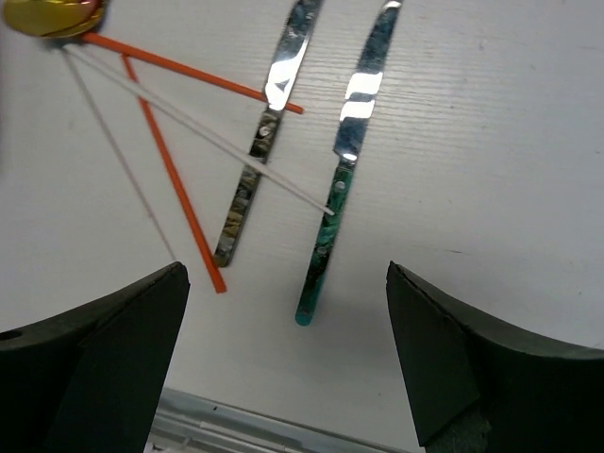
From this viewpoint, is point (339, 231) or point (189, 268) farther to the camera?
point (189, 268)

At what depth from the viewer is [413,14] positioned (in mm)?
227

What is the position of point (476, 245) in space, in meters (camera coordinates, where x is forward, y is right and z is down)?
(0.241, 0.114, 0.009)

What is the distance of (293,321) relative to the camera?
0.901 ft

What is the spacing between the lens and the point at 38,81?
0.285 meters

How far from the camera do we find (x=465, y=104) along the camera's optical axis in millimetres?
229

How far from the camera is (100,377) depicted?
86mm

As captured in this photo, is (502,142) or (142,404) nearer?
(142,404)

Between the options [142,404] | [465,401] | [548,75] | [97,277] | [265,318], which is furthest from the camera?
[97,277]

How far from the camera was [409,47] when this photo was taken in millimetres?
230

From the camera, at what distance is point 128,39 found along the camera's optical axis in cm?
26.5

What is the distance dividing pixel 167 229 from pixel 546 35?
28.1cm

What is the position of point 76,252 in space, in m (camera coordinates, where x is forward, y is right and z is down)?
(0.303, -0.187, 0.017)

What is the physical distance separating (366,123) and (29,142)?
0.268 metres

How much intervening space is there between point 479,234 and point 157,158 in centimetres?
23.4

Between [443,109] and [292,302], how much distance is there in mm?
166

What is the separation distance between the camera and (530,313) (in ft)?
0.790
